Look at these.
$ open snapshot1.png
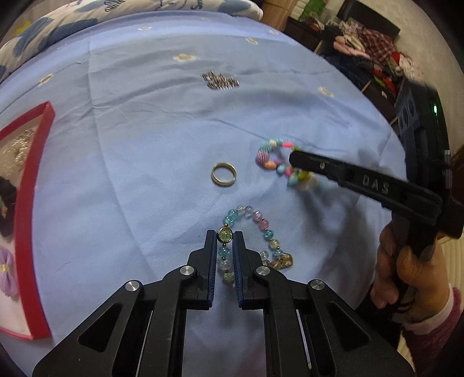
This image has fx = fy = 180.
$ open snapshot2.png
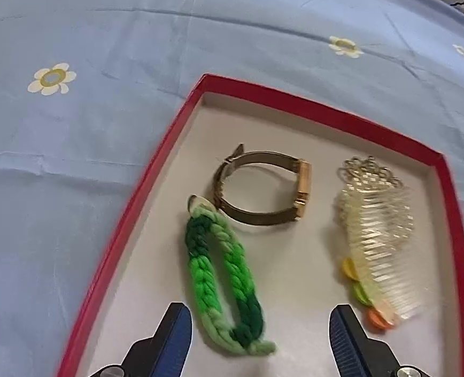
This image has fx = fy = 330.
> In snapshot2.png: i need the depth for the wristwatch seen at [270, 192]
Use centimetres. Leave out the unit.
21.7
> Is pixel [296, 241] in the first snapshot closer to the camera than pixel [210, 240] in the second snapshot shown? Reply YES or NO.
YES.
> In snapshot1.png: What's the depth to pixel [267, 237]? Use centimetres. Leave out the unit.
14.5
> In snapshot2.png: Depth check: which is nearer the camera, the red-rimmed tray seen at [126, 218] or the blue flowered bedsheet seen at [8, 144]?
red-rimmed tray
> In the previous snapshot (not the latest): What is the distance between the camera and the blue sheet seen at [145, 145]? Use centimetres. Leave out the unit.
16.4
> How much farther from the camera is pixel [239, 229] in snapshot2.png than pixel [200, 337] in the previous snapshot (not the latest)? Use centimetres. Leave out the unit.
10.2
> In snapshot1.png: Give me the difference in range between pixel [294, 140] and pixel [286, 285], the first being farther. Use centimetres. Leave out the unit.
14.3
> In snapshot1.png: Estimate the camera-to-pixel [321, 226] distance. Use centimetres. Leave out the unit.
15.9
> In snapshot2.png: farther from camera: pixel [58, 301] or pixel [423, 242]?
pixel [423, 242]
